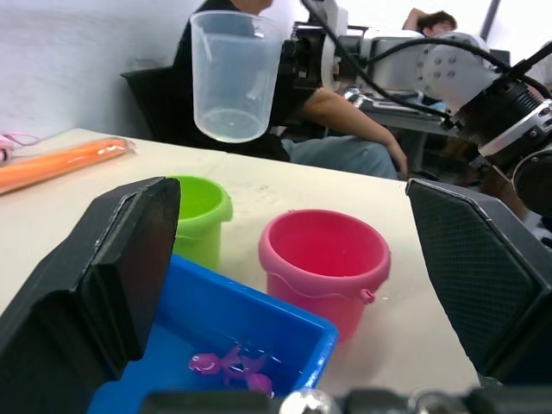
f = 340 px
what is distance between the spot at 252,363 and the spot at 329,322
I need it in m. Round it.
Close to 0.07m.
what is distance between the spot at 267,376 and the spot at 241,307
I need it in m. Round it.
Close to 0.05m.
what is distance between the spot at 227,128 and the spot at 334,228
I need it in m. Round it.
Close to 0.15m.
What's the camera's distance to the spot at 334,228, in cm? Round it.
The depth is 33cm.
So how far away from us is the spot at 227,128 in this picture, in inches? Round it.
About 14in.
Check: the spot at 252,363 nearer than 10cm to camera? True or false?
False
